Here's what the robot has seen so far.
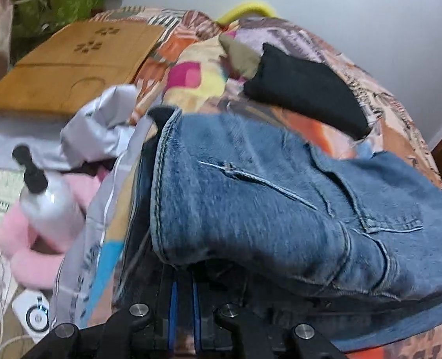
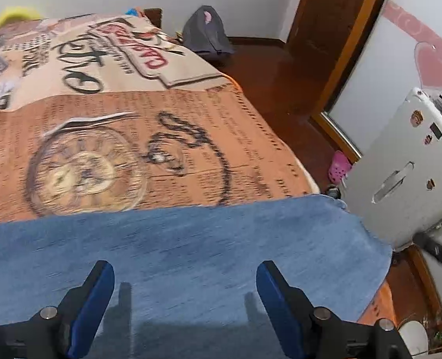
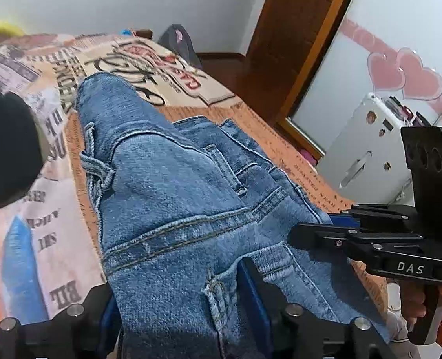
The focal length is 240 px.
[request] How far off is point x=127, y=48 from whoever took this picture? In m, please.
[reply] 0.523 m, roughly.
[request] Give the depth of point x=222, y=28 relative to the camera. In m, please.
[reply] Its depth is about 1.875 m.
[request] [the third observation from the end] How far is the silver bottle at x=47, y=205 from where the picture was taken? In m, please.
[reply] 0.209 m from the camera.
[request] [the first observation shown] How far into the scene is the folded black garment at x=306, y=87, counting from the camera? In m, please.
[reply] The camera is 0.392 m from the folded black garment at x=306, y=87.
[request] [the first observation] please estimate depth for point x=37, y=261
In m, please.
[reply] It's roughly 0.235 m from the lens.
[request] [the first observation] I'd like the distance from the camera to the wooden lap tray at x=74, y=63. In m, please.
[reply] It's 0.416 m away.
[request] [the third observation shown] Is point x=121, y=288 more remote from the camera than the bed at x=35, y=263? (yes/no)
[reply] no
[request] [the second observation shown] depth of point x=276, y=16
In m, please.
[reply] I'd say 1.734 m.
